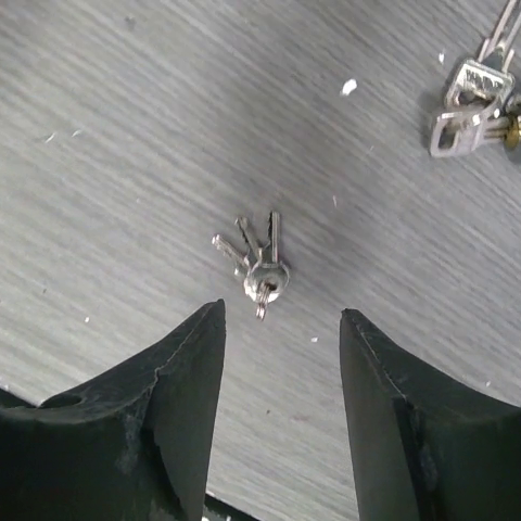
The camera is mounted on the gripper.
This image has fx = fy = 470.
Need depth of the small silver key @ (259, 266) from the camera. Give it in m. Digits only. 0.18
